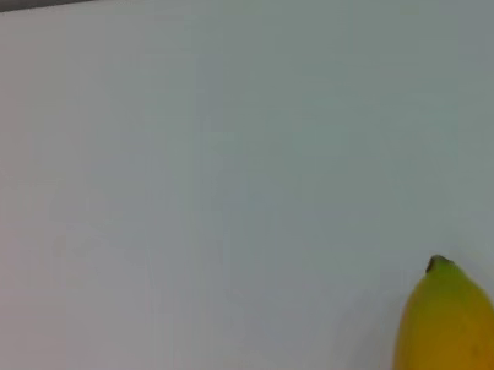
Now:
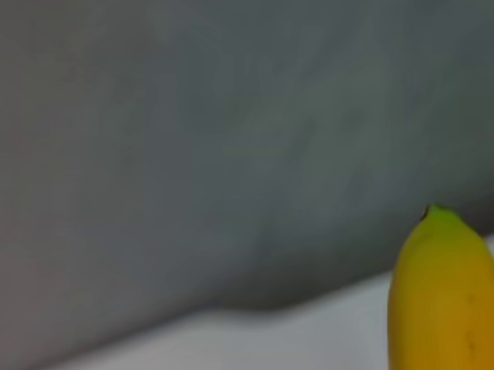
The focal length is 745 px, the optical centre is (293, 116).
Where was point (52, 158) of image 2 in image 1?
out of view
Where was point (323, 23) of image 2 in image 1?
out of view
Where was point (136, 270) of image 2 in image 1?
out of view
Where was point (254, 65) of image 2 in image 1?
out of view
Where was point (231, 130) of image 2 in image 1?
out of view
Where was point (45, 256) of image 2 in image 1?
out of view
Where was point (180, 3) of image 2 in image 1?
out of view
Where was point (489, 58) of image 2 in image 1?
out of view
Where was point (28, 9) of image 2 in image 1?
out of view
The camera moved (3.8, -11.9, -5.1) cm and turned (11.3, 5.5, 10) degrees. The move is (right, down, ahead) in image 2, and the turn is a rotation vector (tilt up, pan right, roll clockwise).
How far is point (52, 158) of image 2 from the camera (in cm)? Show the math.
Same point in image 1: out of view, so can't triangulate
Depth ≈ 43.4 cm
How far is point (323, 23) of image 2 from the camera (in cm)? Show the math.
Same point in image 1: out of view, so can't triangulate
Depth ≈ 43.8 cm
